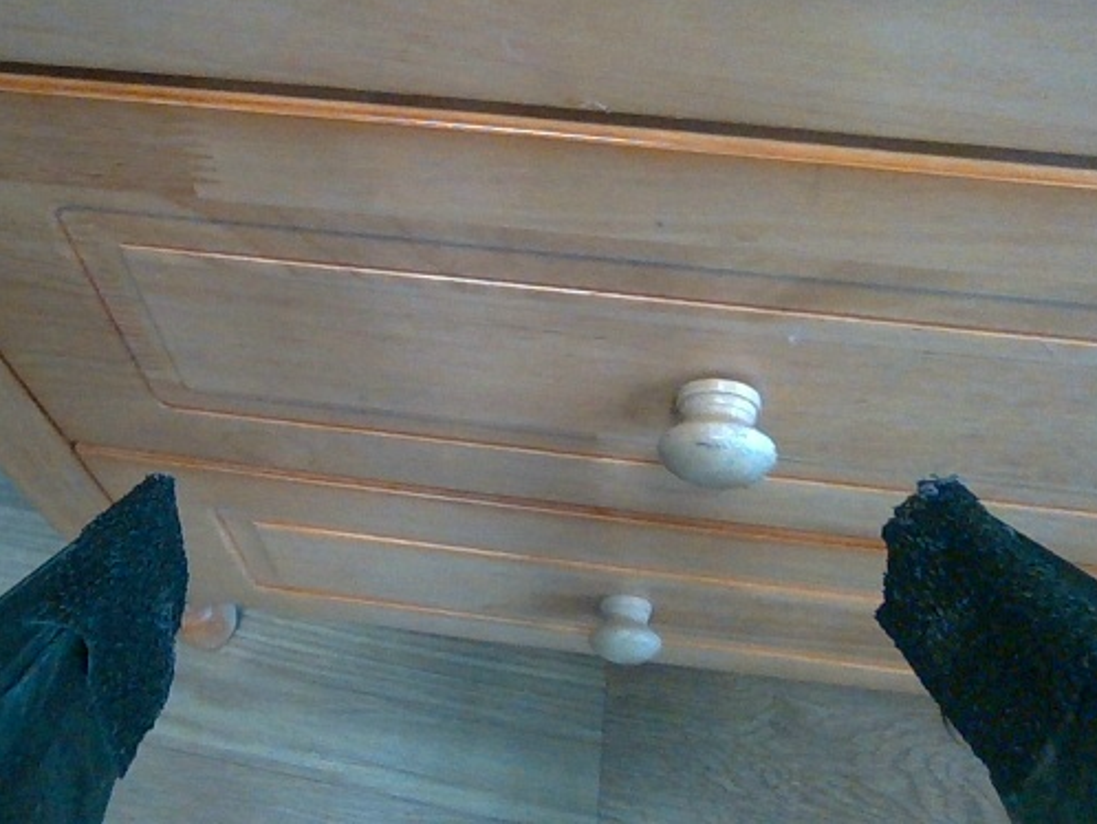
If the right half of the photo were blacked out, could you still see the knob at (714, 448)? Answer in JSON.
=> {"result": "no"}
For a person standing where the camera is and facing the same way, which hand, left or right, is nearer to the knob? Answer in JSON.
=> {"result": "right"}
